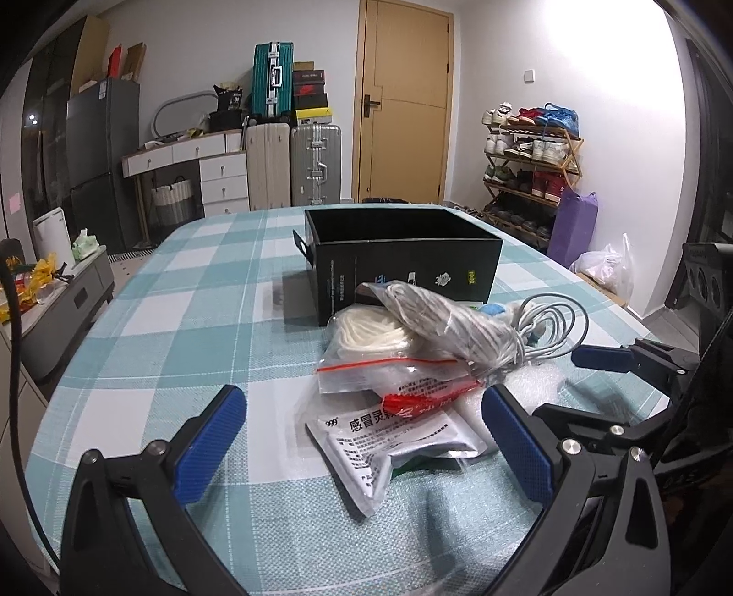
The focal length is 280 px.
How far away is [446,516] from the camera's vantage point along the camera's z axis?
0.106 metres

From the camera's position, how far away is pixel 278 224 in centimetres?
50.6

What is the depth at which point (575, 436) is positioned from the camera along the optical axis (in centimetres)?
9.2

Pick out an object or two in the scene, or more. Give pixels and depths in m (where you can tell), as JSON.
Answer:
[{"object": "red strip", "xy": [430, 400], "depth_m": 0.142}, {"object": "bagged white rope", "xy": [440, 317]}, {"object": "white medicine sachet", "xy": [394, 440], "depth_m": 0.141}, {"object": "white desk", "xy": [183, 156], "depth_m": 1.436}, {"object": "coiled white cable", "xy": [545, 330]}, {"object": "fridge", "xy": [101, 142]}]

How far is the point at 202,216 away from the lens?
5.928 feet

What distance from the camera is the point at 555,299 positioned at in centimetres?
30.6

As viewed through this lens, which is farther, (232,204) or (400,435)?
(232,204)

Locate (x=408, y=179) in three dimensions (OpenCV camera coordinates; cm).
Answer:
(42.2, -120.6, 250.0)

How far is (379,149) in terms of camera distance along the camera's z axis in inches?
89.23

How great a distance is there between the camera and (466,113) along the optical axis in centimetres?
208.0

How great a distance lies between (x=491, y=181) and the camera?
163.8cm

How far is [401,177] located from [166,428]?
8.912ft

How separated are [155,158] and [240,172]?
679 mm

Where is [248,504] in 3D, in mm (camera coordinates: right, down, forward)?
(-58, 100, 106)

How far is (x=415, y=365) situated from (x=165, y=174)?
2499 mm

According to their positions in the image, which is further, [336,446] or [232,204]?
[232,204]

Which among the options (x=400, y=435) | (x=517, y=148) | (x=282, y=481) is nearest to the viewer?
(x=282, y=481)

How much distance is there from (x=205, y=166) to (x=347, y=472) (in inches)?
81.55
